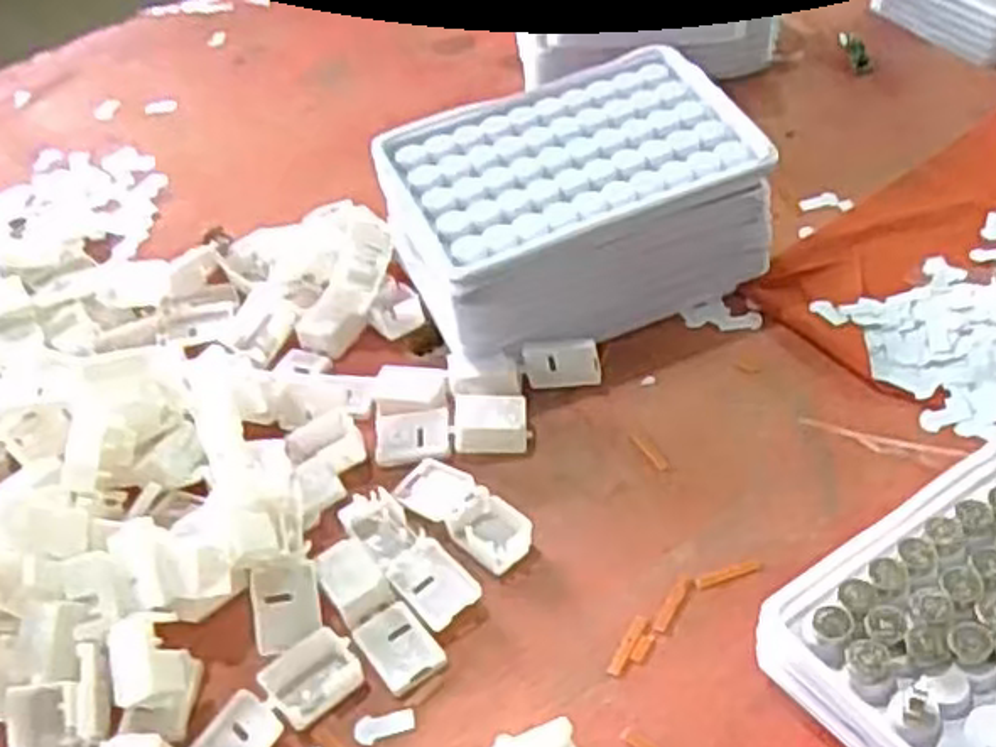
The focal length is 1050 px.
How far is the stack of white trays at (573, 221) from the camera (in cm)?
41.6
